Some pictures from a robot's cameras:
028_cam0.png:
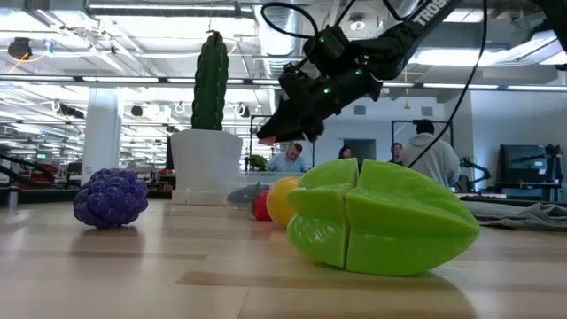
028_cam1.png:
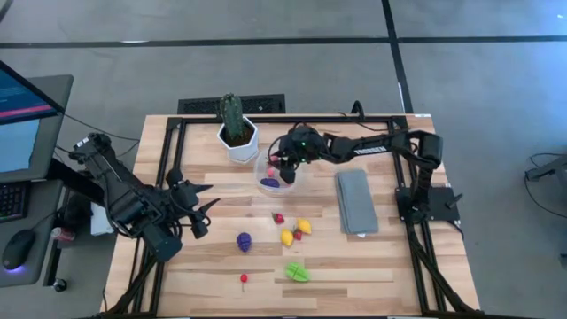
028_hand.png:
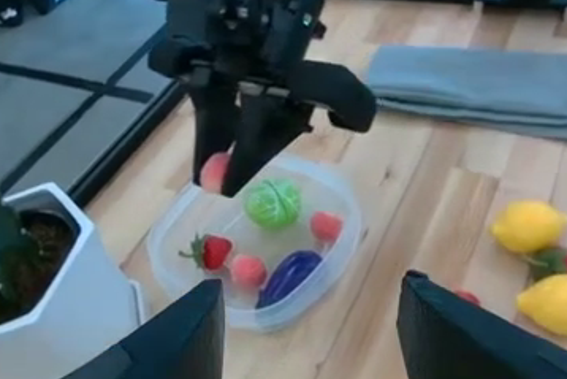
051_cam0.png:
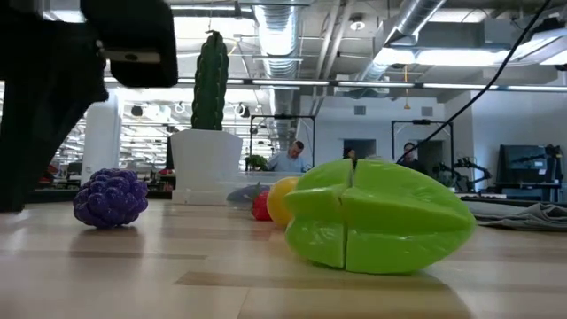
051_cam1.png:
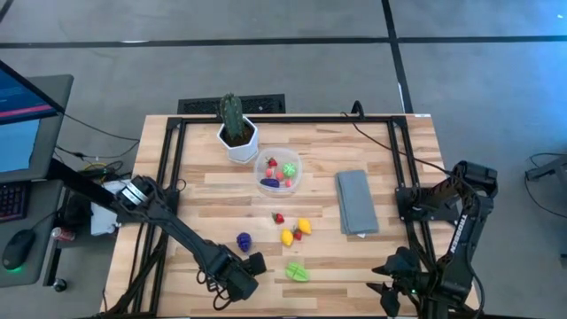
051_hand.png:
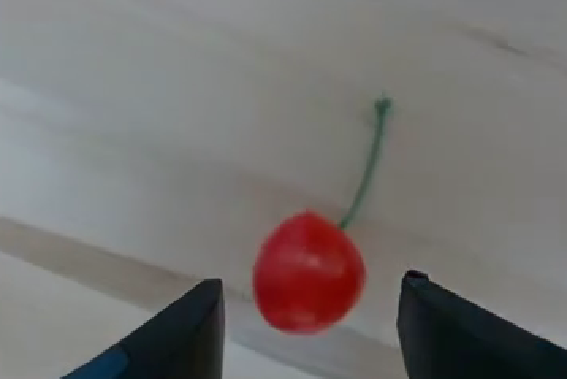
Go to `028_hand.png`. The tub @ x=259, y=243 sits 0.381m from the gripper's fingertips.
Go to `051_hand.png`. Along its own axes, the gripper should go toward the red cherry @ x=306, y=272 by 0.000m left and 0.007m up.
